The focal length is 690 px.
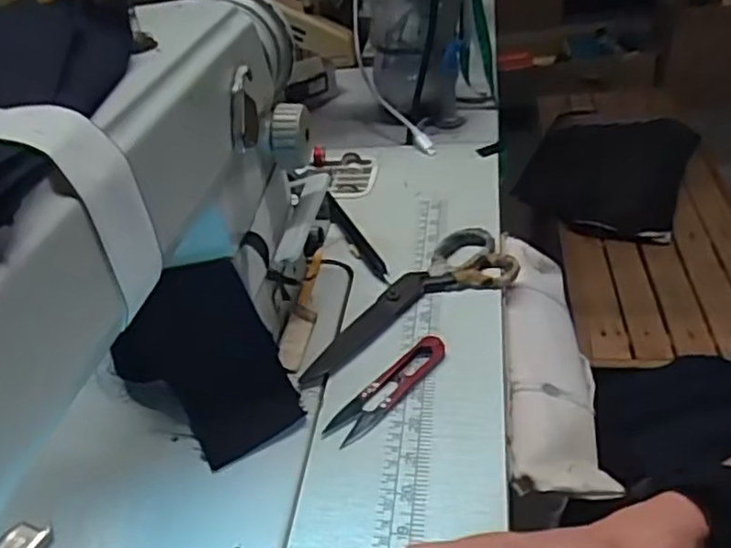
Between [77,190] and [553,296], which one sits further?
[553,296]

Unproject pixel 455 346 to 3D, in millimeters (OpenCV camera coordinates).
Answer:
(61, 50, 472)

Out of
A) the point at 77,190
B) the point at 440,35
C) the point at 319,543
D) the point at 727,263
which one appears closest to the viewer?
the point at 77,190

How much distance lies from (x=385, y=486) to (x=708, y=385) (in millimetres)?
353

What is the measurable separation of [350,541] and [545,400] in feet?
0.556

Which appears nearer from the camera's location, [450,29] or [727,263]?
[450,29]

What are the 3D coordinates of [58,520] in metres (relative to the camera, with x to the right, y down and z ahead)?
(-0.173, 0.138, 0.376)

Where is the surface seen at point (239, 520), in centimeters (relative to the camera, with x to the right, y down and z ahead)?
(-6.9, 13.6, 37.2)

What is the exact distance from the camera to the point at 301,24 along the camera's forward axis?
2.998ft

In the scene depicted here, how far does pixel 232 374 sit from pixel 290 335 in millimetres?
63

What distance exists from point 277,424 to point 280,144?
179mm

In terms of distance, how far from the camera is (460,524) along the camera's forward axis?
35.6 cm

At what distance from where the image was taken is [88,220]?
0.842ft

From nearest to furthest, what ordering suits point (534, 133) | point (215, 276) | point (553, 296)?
point (215, 276) < point (553, 296) < point (534, 133)

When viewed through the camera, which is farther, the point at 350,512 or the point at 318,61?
the point at 318,61

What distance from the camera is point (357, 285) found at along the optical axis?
21.24 inches

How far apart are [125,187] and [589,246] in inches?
37.58

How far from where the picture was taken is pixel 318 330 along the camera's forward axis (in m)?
0.493

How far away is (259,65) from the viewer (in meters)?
0.464

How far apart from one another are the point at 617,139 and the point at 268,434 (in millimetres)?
1028

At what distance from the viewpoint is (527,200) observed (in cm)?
123.0

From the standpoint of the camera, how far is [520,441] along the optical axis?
16.65 inches

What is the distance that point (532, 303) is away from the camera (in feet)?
1.750
